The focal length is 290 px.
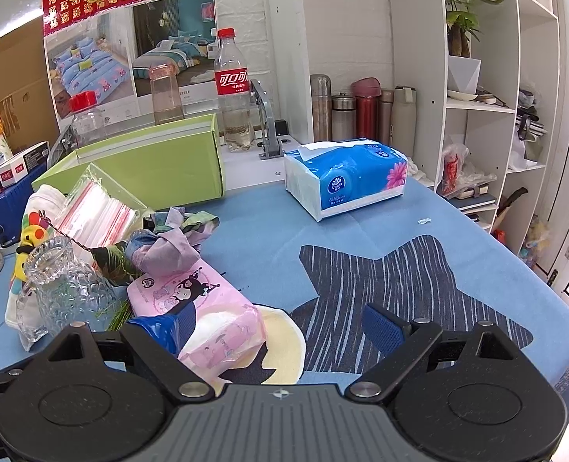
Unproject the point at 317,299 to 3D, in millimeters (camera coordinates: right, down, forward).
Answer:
(27, 56, 235)

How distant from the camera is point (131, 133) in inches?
17.04

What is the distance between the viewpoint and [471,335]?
72mm

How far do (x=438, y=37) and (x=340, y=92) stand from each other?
11.36 inches

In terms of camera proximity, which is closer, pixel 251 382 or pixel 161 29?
pixel 251 382

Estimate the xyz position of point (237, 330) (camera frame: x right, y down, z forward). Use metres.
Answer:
(-0.030, 0.064, 0.180)

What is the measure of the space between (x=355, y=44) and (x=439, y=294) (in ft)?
2.121

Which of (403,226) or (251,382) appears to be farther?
(403,226)

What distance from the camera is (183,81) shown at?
552 mm

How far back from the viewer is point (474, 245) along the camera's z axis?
0.884 ft

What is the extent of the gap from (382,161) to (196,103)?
1.331ft

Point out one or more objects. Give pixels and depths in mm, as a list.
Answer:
- pink tissue pack [209,305]: 193 mm

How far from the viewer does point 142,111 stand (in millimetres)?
551

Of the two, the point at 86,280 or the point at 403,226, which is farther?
the point at 403,226

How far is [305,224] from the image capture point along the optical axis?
0.332m

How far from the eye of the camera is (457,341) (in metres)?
0.076

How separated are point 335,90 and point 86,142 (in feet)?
1.878

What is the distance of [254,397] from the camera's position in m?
0.054
